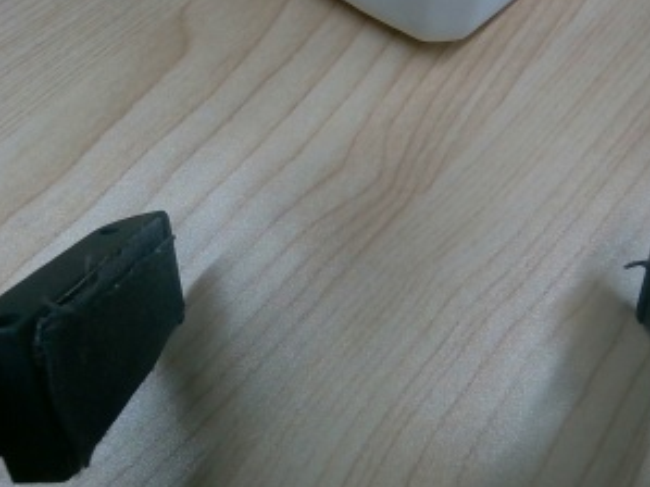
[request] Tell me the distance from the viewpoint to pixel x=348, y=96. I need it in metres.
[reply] 0.125 metres
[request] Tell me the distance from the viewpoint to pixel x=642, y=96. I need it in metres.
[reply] 0.116 metres
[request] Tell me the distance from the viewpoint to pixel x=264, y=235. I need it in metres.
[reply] 0.113 metres
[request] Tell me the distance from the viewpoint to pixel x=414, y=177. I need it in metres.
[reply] 0.114 metres
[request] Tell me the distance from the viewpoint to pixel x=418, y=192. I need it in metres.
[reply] 0.113 metres
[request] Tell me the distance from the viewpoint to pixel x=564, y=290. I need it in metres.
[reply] 0.100 metres
